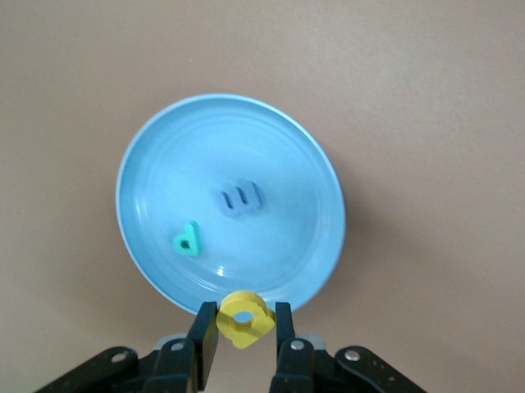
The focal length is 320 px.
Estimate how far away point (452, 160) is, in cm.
24.3
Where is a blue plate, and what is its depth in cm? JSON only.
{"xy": [230, 206], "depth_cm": 28.2}
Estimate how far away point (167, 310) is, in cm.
33.0
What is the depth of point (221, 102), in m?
0.248
